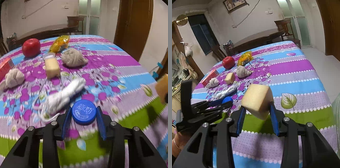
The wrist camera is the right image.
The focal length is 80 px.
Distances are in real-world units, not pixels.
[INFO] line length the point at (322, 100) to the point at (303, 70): 120 mm
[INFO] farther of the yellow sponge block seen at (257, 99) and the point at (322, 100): The point at (322, 100)
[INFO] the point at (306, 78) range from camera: 191 mm
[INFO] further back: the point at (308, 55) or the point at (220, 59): The point at (220, 59)
